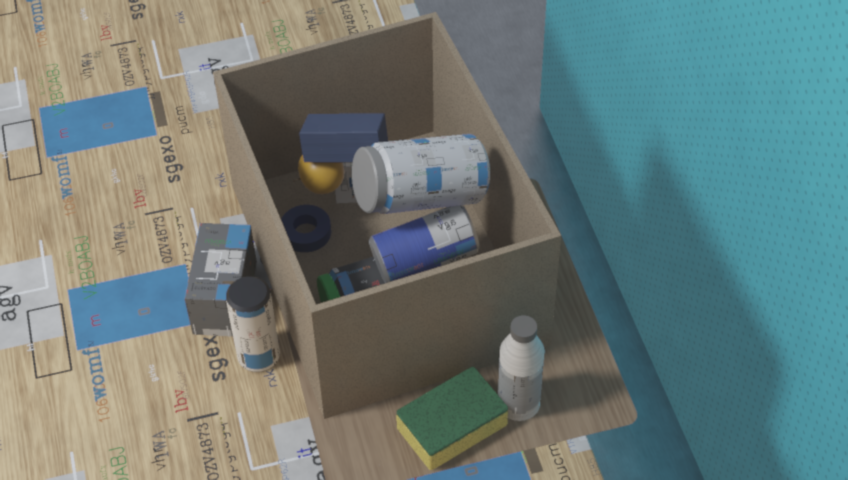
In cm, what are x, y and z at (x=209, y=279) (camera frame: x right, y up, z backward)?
(-26.6, -4.9, -188.1)

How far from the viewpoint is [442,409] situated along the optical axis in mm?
1803

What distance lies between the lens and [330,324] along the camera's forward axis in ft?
5.58

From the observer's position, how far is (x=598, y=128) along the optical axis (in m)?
2.77

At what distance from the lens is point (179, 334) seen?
6.314 ft

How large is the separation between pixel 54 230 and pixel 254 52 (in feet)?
1.36

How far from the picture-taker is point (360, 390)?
5.984 feet

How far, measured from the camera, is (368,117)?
191.6cm

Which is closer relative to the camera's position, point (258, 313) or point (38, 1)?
point (258, 313)

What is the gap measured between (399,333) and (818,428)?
0.65 metres

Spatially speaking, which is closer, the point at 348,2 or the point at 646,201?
the point at 348,2

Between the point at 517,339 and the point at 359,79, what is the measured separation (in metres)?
0.47

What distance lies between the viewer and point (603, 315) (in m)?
2.82

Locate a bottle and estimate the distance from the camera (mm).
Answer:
(521, 369), 1751 mm

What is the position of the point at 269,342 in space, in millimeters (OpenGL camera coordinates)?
(-188, -125, -1847)

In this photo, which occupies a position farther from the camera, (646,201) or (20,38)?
(646,201)

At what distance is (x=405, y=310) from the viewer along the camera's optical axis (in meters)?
1.73

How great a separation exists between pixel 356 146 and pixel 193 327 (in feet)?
1.00
